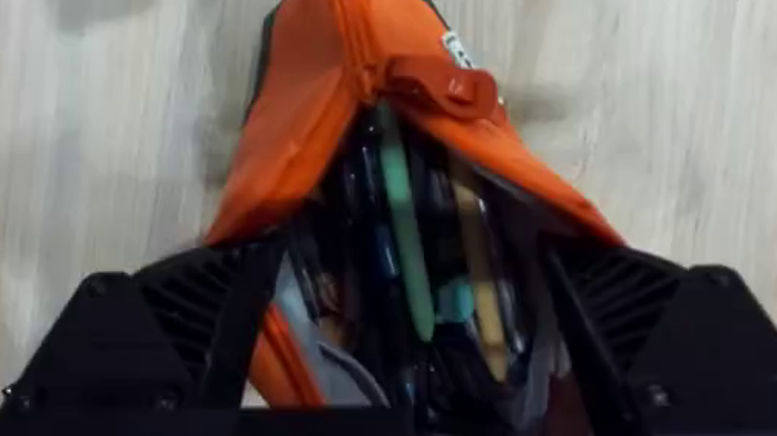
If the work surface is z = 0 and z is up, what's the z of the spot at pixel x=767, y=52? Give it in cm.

0.0 cm

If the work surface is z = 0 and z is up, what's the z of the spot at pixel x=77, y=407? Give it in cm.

18.2 cm

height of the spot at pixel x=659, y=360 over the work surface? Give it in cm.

17.9 cm

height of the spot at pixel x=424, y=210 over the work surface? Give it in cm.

10.7 cm

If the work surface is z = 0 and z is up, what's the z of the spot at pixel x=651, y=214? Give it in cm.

0.0 cm

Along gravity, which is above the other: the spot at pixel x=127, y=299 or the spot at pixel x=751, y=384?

the spot at pixel x=751, y=384

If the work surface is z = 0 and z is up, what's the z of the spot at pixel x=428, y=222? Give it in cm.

10.8 cm

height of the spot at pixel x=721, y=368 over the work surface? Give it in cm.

18.2 cm

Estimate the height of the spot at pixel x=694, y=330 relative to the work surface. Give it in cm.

17.4 cm

